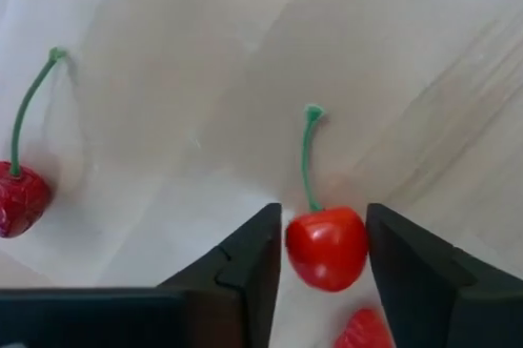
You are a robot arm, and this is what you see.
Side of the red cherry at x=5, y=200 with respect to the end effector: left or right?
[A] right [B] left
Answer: B
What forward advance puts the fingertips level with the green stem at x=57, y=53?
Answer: 0.010 meters.
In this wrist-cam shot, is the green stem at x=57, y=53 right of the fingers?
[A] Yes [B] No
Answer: B
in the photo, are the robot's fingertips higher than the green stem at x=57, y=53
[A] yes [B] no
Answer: B
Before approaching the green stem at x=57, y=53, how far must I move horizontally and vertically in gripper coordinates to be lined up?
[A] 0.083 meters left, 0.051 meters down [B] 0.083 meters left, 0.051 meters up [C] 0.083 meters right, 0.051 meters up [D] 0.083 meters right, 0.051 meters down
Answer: B
